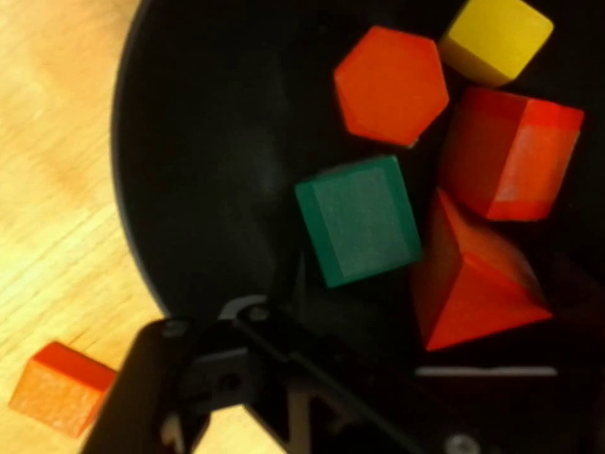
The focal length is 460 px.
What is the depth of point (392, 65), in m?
0.148
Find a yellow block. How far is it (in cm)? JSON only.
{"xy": [500, 38], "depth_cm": 15.0}
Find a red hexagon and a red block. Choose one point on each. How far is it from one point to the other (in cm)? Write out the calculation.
Red hexagon: at (392, 86), depth ≈ 14.9 cm
Red block: at (515, 158), depth ≈ 14.6 cm
Offset in the image plane ≈ 4.5 cm
Depth offset = 14.9 − 14.6 = 0.3 cm
Distance = √(offset in the image plane² + depth offset²) = √(4.5² + 0.3²) = 4.5 cm
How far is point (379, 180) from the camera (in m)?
0.155
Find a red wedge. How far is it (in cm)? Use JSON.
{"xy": [480, 303], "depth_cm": 14.7}
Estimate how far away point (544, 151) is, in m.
0.147
